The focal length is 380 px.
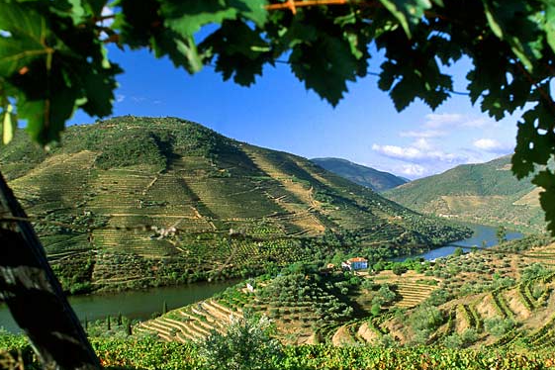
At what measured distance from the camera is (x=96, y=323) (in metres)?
51.3

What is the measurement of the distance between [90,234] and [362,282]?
4945cm

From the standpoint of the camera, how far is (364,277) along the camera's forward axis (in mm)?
69584

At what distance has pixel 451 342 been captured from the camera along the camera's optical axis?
30873 millimetres

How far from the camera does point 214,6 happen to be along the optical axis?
2.55 ft

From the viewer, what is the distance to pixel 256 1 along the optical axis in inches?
30.8

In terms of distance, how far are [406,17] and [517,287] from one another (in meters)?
53.2

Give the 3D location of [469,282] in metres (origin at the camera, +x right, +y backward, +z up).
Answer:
(31.10, -58.63, -15.79)

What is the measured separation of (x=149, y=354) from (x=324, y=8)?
13385 millimetres

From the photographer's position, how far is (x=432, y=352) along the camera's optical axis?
13167mm

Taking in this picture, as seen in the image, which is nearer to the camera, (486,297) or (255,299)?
(486,297)

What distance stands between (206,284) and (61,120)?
79384mm

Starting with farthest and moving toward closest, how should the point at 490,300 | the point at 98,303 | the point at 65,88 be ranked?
1. the point at 98,303
2. the point at 490,300
3. the point at 65,88

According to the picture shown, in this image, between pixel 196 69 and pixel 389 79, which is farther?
pixel 389 79

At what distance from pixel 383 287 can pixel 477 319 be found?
25.4m

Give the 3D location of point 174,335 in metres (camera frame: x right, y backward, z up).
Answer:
(-12.28, -47.02, -18.35)

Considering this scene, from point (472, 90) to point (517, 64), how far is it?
0.69 ft

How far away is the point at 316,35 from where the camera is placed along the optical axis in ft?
2.96

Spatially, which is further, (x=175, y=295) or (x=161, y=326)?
(x=175, y=295)

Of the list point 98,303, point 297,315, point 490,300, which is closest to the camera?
point 490,300

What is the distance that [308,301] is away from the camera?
53.6m

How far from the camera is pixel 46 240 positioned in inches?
2388

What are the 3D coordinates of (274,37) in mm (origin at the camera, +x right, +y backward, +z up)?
(-3, -957, 357)
